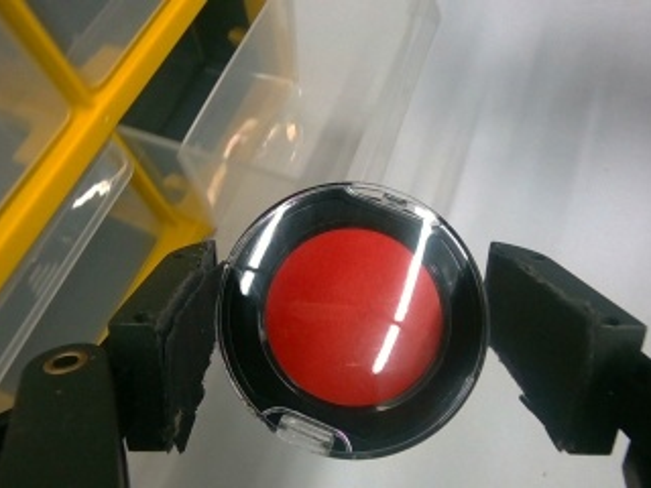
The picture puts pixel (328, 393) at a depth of 0.08 meters.
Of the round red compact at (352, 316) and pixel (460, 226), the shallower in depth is the round red compact at (352, 316).
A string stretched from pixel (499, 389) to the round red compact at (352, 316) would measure 0.18 meters.
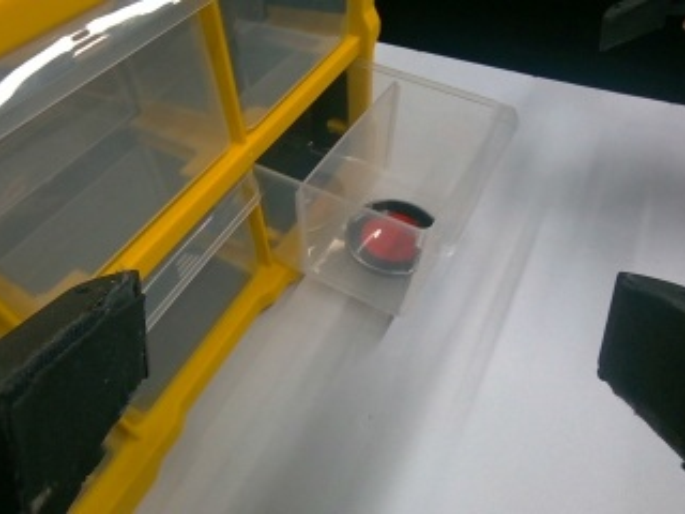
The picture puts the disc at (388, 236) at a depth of 0.23 meters.
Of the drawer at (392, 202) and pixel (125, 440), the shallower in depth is pixel (125, 440).
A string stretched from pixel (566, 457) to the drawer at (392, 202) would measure 0.18 meters.
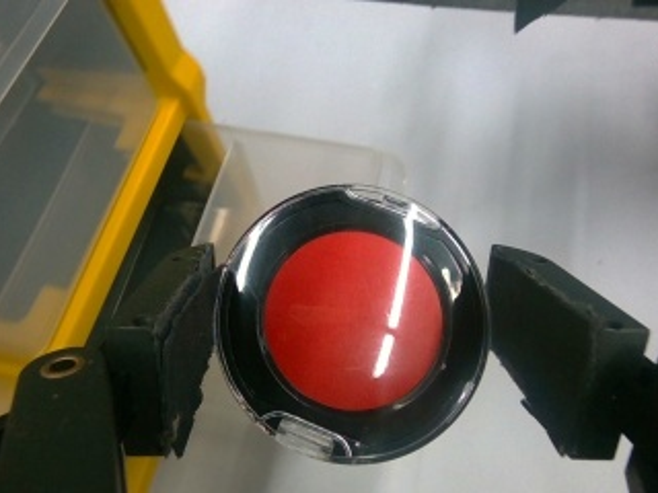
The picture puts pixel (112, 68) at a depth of 0.16 meters.
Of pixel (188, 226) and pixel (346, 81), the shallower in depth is pixel (188, 226).
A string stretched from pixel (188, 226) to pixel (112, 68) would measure 0.12 meters.
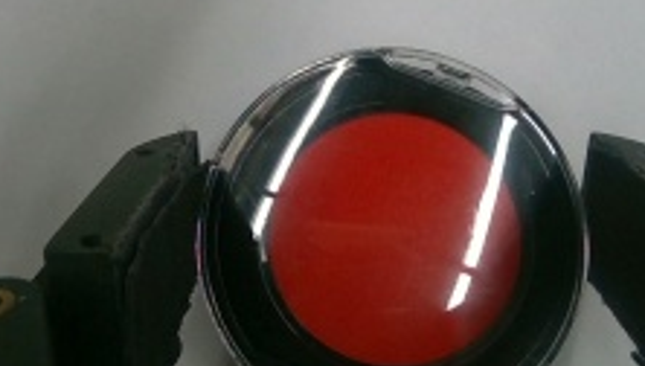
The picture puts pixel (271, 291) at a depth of 0.09 meters.
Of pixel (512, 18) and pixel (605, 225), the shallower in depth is pixel (605, 225).
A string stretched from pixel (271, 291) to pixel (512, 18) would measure 0.08 meters.
